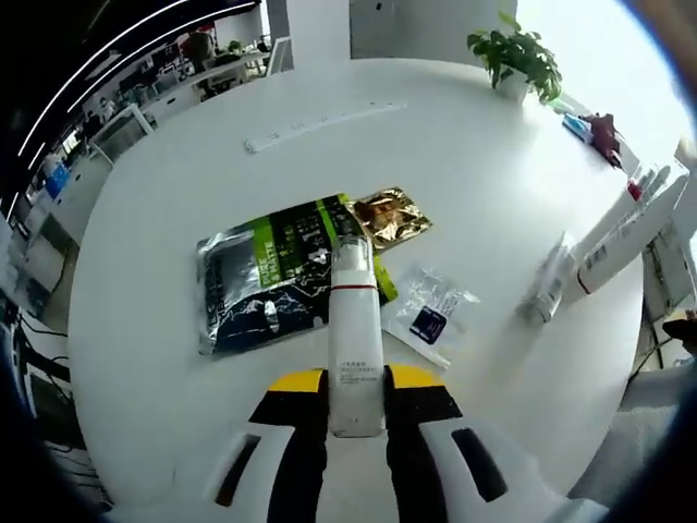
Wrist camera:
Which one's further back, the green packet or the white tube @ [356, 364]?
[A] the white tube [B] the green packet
B
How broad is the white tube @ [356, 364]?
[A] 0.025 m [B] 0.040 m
A
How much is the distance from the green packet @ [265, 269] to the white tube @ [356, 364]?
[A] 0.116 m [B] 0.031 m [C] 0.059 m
A
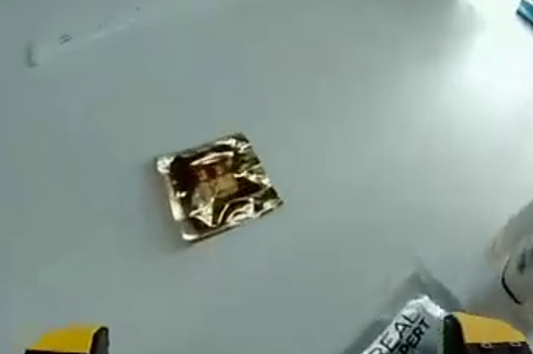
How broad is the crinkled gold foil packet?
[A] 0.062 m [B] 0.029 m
A
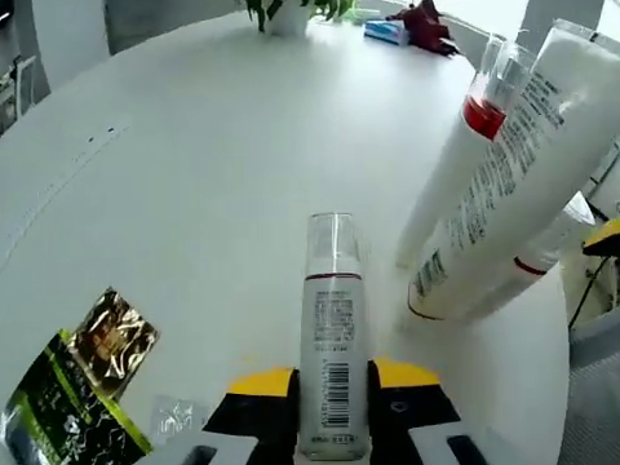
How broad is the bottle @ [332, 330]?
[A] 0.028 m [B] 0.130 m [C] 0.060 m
A
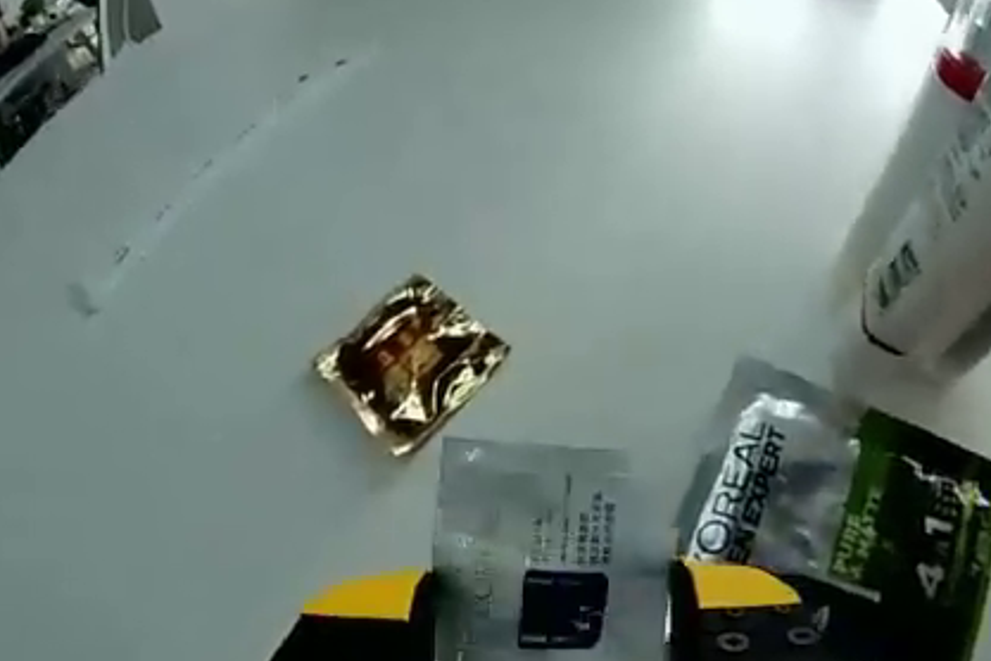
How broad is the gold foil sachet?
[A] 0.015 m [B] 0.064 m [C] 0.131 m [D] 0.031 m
B
